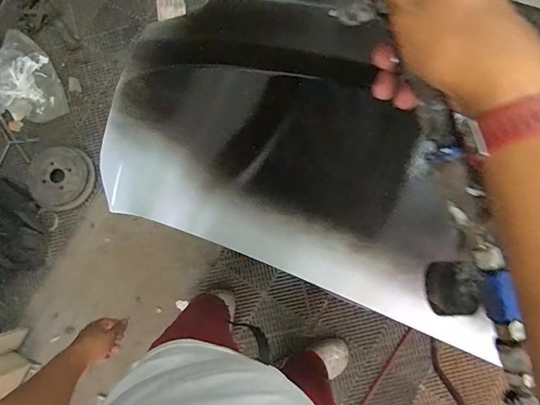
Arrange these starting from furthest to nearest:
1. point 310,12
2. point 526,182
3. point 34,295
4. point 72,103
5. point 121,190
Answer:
1. point 72,103
2. point 34,295
3. point 121,190
4. point 310,12
5. point 526,182

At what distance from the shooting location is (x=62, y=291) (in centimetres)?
143.4

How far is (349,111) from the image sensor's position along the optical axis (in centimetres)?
61.8

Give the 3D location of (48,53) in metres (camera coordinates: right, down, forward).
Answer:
(-0.856, -0.577, 1.496)

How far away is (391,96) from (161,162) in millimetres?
437

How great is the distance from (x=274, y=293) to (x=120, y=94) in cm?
99.5

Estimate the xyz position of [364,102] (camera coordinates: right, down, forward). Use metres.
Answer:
(0.132, -0.144, 0.608)

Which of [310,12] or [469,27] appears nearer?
[469,27]

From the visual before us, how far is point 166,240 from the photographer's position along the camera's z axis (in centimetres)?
149.0

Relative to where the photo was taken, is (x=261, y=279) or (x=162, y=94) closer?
(x=162, y=94)

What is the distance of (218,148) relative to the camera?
0.659 meters

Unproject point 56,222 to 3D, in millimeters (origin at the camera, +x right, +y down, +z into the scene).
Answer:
(-776, 73, 1427)

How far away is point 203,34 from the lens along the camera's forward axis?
56.9 cm

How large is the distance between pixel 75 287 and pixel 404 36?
1474 mm

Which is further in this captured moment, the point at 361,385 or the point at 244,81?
the point at 361,385

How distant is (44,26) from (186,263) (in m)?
1.086

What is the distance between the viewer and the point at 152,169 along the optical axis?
2.232 feet

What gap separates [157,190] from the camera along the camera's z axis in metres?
0.701

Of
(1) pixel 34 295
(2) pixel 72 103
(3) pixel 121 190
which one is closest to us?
(3) pixel 121 190

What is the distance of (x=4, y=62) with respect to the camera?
4.804 ft

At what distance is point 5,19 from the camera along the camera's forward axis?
152.8 centimetres

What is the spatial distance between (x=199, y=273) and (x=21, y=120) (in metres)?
0.896

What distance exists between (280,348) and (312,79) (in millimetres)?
1091
